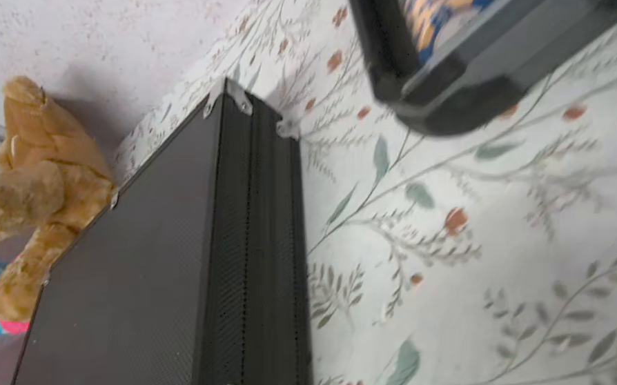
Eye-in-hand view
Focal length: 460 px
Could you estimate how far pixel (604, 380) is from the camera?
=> approximately 13.7 cm
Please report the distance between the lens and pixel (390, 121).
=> approximately 26.4 cm
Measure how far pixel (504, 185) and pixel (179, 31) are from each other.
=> approximately 48.8 cm
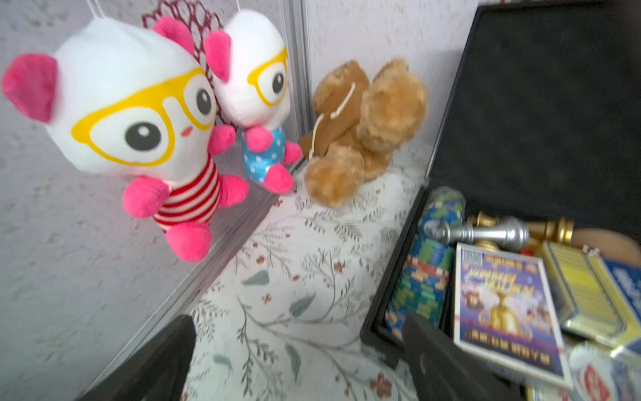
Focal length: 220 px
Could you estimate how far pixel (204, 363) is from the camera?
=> approximately 20.1 cm
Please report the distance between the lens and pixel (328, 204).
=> approximately 26.6 cm
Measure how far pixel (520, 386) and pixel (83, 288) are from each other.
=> approximately 37.7 cm
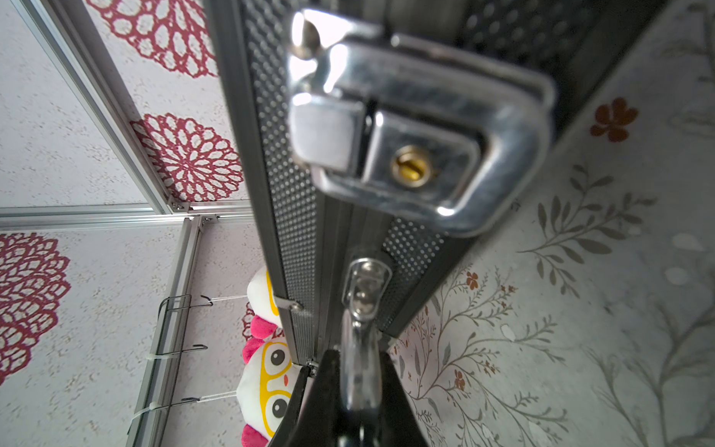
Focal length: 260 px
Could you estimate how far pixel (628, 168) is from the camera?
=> approximately 10.6 cm
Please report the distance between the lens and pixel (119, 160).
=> approximately 43.2 cm
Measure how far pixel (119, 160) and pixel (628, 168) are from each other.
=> approximately 61.4 cm
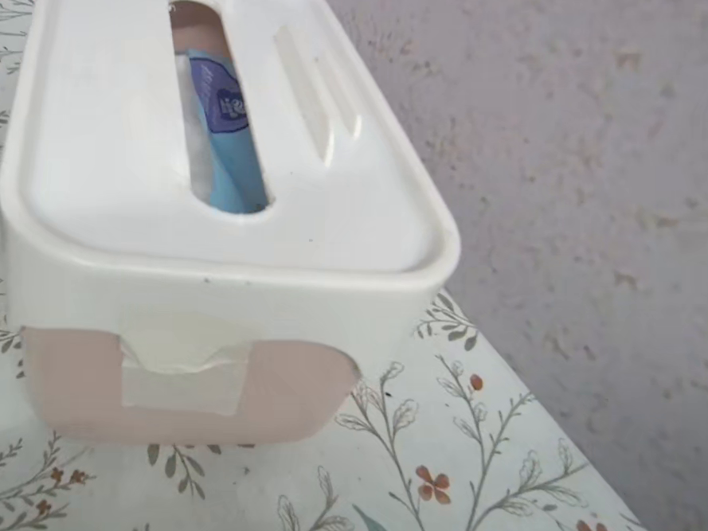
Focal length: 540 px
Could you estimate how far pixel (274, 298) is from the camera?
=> approximately 12.7 cm
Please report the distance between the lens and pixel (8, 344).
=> approximately 17.1 cm
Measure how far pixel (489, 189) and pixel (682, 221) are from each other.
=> approximately 8.9 cm
